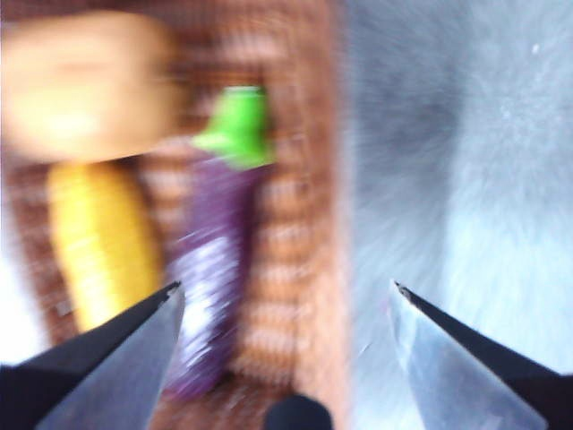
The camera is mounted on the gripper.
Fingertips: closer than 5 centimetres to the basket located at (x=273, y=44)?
no
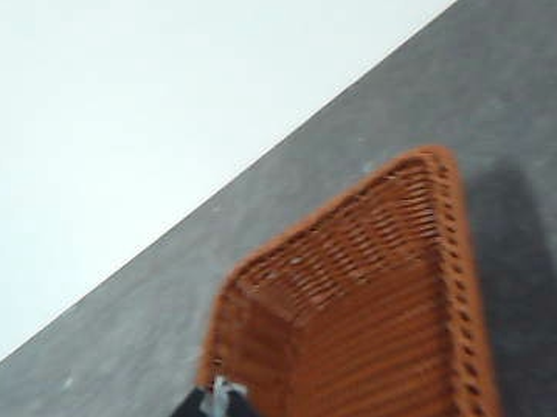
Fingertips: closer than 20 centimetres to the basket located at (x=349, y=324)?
no
